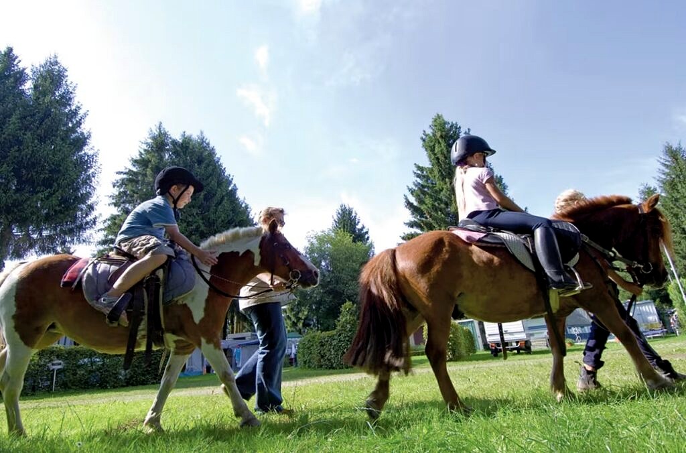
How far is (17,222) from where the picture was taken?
20.6 metres

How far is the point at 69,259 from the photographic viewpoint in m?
4.44

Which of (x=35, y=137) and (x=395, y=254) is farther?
(x=35, y=137)

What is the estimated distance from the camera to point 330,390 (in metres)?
7.83

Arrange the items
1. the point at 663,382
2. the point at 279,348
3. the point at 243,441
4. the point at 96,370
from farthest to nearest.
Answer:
the point at 96,370, the point at 279,348, the point at 663,382, the point at 243,441

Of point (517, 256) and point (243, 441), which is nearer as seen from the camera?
point (243, 441)

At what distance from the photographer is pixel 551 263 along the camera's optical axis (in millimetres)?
3930

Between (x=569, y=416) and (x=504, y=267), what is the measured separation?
1.70 meters

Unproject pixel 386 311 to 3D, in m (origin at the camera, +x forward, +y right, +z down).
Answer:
(3.84, 0.42, 0.82)

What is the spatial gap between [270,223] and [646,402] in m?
3.91

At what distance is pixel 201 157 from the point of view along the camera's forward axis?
32219 millimetres

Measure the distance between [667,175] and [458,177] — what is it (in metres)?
52.9

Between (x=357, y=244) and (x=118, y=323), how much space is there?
1989 inches

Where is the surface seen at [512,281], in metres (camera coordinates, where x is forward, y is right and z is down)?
(4.10, 1.75, 0.56)

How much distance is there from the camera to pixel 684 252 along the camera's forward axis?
4144 cm

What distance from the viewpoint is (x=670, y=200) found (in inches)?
1698

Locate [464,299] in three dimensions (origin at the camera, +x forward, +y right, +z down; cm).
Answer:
(404, 123, 74)

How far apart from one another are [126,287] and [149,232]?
70cm

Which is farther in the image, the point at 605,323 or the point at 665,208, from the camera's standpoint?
the point at 665,208

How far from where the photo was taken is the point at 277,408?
4809mm

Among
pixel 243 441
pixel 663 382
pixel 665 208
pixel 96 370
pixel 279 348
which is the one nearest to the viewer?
pixel 243 441

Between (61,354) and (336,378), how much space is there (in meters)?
13.7

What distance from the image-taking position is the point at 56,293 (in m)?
4.13
